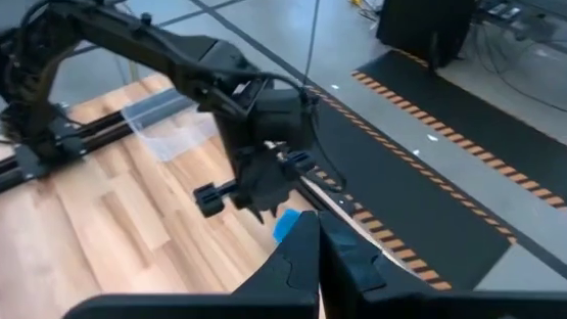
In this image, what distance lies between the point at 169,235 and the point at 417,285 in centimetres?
62.0

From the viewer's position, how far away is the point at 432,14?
238.6 centimetres

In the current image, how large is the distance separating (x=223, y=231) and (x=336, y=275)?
1.888ft

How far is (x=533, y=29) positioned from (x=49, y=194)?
10.906 feet

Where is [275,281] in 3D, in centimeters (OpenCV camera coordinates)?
(-0.2, 2.3, 6.1)

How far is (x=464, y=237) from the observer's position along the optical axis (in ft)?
5.29

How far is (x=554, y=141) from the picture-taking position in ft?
6.79

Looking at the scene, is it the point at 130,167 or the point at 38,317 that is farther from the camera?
the point at 130,167

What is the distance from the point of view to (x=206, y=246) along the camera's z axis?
60.6 cm

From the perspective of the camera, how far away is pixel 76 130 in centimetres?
76.6

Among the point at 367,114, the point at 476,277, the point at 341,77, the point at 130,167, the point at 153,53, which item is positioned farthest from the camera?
the point at 341,77

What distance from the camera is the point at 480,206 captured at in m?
1.74

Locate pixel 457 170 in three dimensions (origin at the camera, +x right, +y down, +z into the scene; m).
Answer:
(1.009, 0.063, 1.907)

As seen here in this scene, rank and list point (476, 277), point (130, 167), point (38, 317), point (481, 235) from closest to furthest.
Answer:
point (38, 317)
point (130, 167)
point (476, 277)
point (481, 235)

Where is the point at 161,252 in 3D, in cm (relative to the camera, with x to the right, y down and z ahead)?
(-22.1, 16.8, 59.9)

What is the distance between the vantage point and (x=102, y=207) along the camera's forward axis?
26.00 inches

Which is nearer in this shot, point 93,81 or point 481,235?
point 481,235

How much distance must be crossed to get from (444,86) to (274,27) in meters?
1.54

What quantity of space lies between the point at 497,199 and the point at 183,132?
1.73 metres

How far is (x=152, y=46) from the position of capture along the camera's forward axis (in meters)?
0.39

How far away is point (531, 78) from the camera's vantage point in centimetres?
250.8

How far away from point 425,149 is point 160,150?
170.1 centimetres

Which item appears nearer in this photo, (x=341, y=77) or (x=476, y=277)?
(x=476, y=277)
